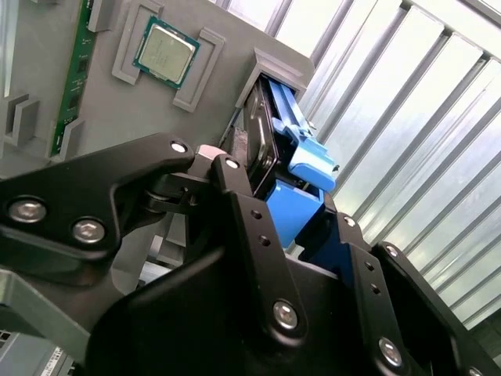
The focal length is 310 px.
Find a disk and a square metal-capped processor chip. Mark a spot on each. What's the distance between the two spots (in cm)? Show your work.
Disk: pixel (301, 168), depth ≈ 10.3 cm
Square metal-capped processor chip: pixel (165, 46), depth ≈ 21.5 cm
Gap in the image plane ≈ 11.9 cm
Depth gap = 21.5 - 10.3 = 11.2 cm
Total distance = √(gap in the image plane² + depth gap²) = √(11.9² + 11.2²) = 16.3 cm
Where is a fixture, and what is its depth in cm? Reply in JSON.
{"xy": [102, 117], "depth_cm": 25.5}
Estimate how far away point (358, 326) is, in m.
0.071
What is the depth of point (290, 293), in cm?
6.8
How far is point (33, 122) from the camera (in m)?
0.251
